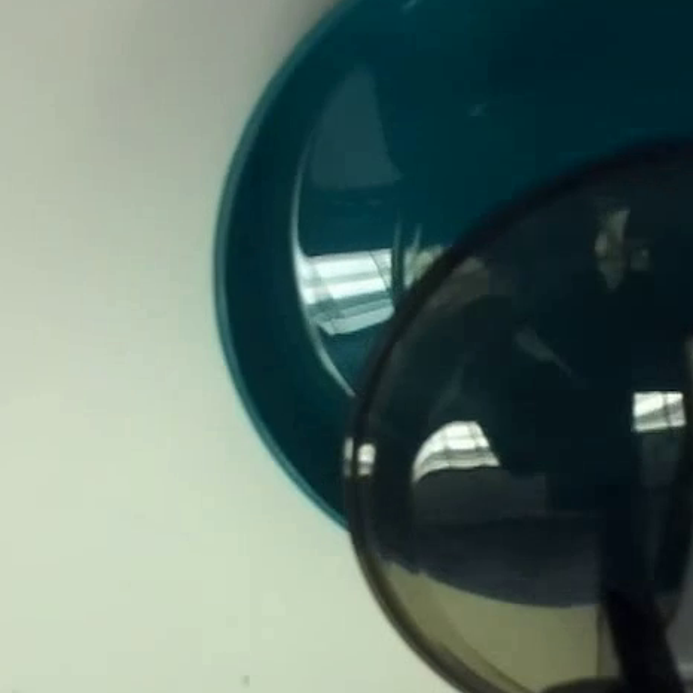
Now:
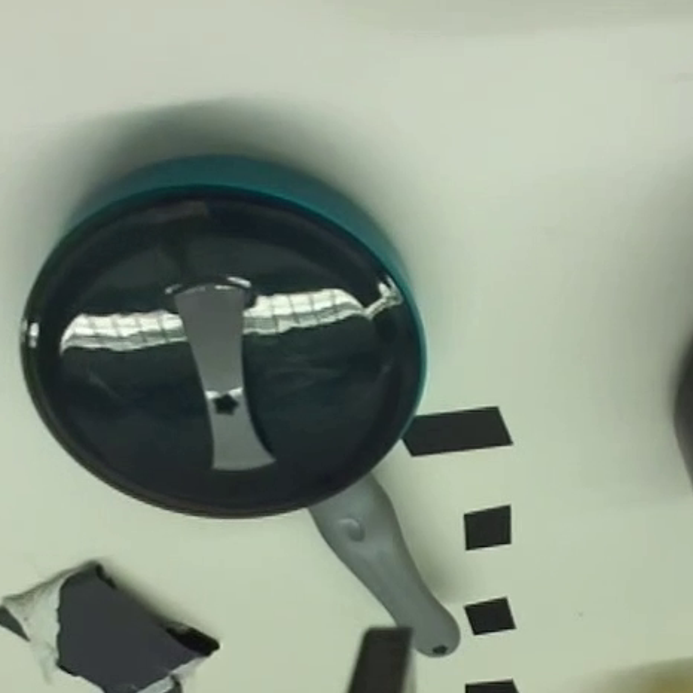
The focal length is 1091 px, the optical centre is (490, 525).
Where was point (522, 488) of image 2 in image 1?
out of view
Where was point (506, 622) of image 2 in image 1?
out of view
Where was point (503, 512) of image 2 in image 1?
out of view
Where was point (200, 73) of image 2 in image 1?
out of view
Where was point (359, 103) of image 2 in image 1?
out of view
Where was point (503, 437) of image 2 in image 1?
out of view
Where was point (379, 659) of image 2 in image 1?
on the gripper
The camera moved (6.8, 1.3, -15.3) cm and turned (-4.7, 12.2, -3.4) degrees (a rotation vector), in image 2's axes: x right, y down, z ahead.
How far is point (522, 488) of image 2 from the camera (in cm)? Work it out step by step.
Same point in image 1: out of view, so can't triangulate
Depth ≈ 41.2 cm
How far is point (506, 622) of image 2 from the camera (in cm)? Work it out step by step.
Same point in image 1: out of view, so can't triangulate
Depth ≈ 45.9 cm
